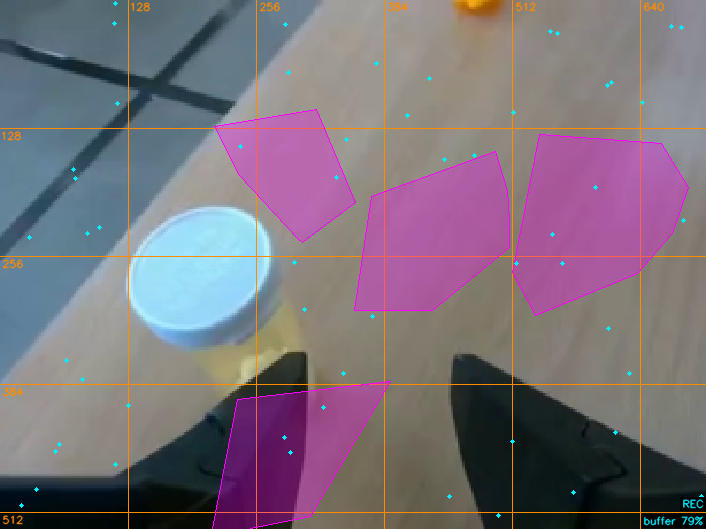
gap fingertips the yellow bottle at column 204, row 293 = 4.5 cm
